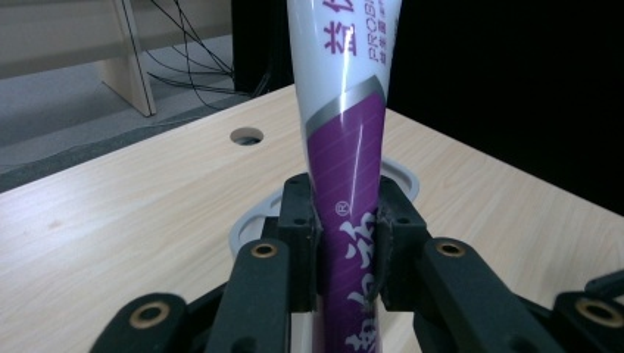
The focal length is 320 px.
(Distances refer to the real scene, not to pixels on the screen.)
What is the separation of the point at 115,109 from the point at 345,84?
1.90m

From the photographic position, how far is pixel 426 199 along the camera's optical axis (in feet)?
1.33

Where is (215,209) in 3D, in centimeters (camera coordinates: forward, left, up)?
(36.0, 10.9, -3.7)

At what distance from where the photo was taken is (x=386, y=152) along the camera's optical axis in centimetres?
47.6

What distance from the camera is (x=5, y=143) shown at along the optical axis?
1362 millimetres

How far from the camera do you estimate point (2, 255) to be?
0.29 m

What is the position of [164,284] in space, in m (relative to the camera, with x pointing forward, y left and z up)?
(0.287, 0.134, -0.097)

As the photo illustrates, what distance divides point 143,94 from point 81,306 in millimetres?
1510

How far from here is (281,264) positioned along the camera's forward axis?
0.216 feet

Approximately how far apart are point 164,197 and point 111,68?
167.4 cm

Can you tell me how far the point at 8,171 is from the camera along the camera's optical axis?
4.054 feet

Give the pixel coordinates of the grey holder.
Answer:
(401, 180)

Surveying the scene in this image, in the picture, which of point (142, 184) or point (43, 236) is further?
point (142, 184)

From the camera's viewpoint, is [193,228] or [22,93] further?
[22,93]

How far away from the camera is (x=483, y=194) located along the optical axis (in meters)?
0.42

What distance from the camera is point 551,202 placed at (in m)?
0.43

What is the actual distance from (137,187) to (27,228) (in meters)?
0.11

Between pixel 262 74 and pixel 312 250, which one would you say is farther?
pixel 262 74
